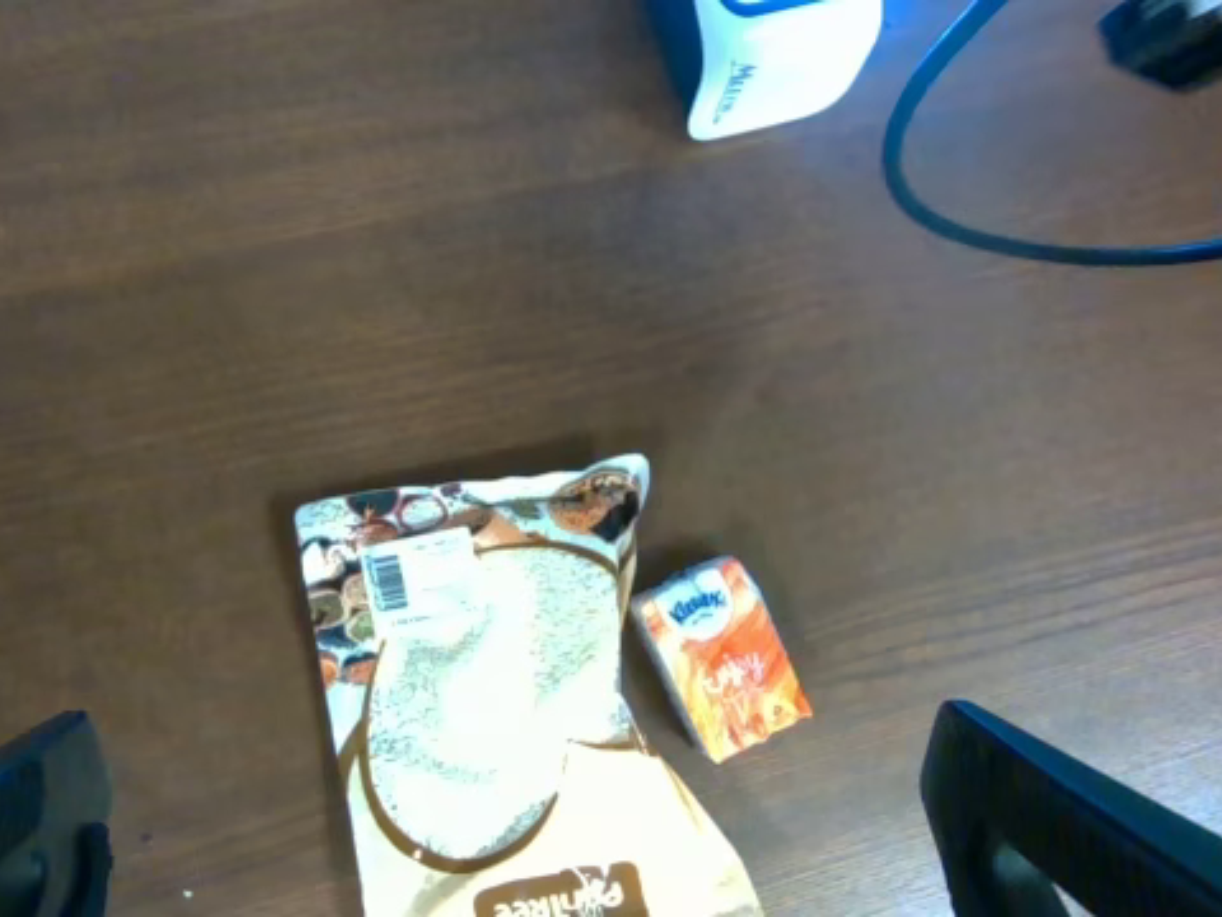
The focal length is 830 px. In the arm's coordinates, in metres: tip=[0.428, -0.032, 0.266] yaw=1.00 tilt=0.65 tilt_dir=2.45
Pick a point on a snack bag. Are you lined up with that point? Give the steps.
Snack bag: at (472, 714)
Spot straight below the gripper: (462, 656)
Gap right in the image ≈ 0.005 m
Gap up in the image ≈ -0.024 m
Image right, in the arm's axes = (cos(yaw), sin(yaw)) = (cos(1.00), sin(1.00)) = (0.540, 0.841)
Image up, in the arm's axes = (-sin(yaw), cos(yaw)) = (-0.841, 0.540)
Move = gap right × image right + gap up × image up = 0.005 × (0.540, 0.841) + (-0.024) × (-0.841, 0.540) = (0.023, -0.009) m
Target = tip + move = (0.428, -0.032) + (0.023, -0.009) = (0.451, -0.041) m
Distance to move = √(0.023² + (-0.009)²) = 0.025 m
Lined up (within 0.02 m)? 0.025 ≥ 0.02, so no
